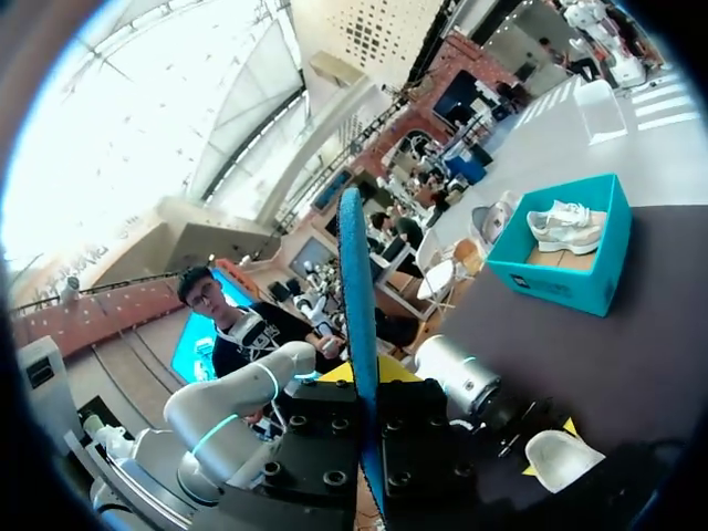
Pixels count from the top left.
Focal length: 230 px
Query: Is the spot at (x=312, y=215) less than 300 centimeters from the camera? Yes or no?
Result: No.
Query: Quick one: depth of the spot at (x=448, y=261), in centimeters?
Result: I'd say 209.0 centimeters.
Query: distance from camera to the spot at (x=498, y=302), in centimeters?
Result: The depth is 65.5 centimeters.
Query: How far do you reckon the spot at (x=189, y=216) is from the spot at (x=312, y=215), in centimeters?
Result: That's roughly 395.8 centimeters.
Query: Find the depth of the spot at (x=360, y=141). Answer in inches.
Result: Roughly 267.4 inches.
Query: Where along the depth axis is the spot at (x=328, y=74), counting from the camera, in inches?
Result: That's 221.5 inches.
